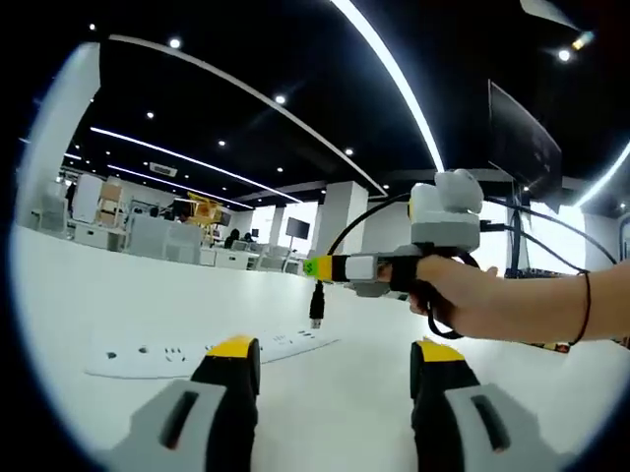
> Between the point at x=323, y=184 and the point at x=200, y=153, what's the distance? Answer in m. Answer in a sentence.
Taking depth into account, the point at x=323, y=184 and the point at x=200, y=153 are 3.274 m apart.
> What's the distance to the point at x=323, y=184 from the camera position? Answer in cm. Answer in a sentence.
From where the picture was taken, the point at x=323, y=184 is about 518.6 cm away.
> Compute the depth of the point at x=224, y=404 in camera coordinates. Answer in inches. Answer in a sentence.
The point at x=224, y=404 has a depth from the camera of 2.1 in.
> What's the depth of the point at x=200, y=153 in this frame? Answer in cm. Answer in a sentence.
The point at x=200, y=153 lies at roughly 394.5 cm from the camera.
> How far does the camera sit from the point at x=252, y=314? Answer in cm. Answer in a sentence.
The camera is separated from the point at x=252, y=314 by 30.0 cm.
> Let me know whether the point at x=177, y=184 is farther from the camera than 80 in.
Yep
